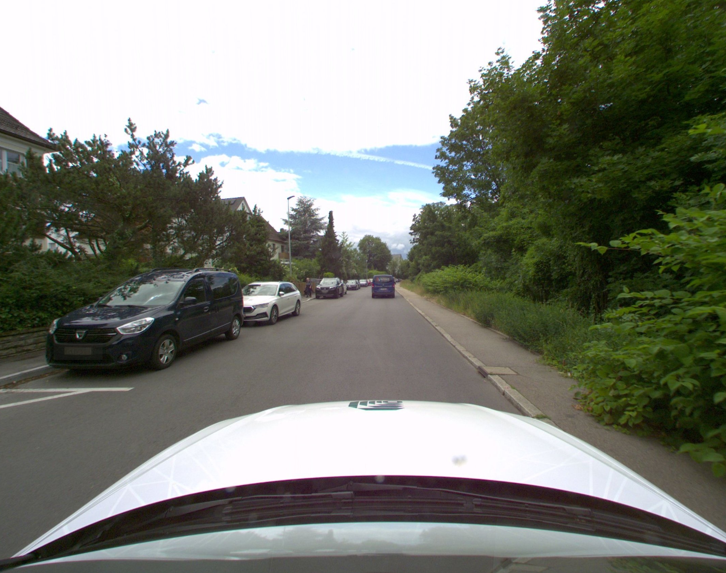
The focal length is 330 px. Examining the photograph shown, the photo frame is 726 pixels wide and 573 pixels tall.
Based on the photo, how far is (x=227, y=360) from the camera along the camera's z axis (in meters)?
6.54

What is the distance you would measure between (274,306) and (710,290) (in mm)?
10855

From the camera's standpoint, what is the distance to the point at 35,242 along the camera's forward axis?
7.72 metres

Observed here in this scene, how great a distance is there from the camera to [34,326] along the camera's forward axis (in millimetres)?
6986

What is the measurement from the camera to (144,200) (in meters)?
9.23

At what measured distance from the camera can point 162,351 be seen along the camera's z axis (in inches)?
228

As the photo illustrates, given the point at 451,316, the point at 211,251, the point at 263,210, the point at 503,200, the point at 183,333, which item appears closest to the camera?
the point at 183,333

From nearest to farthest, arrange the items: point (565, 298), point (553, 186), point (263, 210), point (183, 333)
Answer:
point (183, 333)
point (553, 186)
point (565, 298)
point (263, 210)

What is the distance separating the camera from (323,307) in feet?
60.0

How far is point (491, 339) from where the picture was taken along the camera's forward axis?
7.70 metres

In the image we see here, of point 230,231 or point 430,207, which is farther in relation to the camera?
point 430,207

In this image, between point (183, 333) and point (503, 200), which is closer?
point (183, 333)

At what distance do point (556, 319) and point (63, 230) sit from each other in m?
12.7

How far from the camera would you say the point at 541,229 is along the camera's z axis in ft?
45.4

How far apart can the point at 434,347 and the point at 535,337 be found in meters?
2.02

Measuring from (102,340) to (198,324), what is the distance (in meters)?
1.66

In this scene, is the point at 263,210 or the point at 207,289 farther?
the point at 263,210

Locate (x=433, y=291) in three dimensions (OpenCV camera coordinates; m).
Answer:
(4.69, 0.30, 21.65)

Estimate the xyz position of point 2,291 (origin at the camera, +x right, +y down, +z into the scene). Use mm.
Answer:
(-6811, 93, 6417)

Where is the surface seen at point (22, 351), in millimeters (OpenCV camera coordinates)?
(-6710, 1258, 6715)

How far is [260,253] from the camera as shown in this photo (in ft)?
86.1

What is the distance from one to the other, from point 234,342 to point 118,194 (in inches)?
188

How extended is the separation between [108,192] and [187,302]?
19.9 ft
